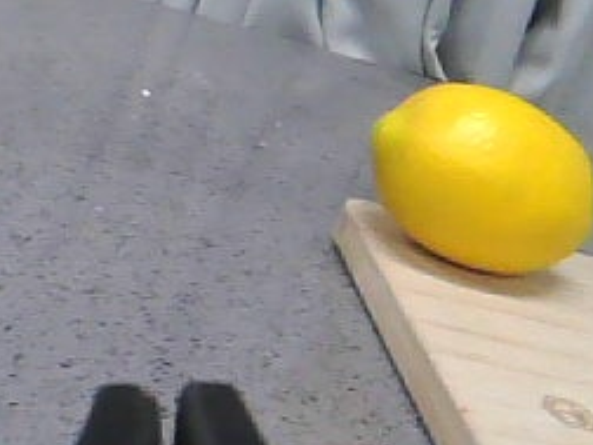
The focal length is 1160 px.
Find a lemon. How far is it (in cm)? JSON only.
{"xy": [481, 173], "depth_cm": 39.3}
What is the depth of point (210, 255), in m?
0.42
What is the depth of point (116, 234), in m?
0.41
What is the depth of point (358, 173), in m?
0.56
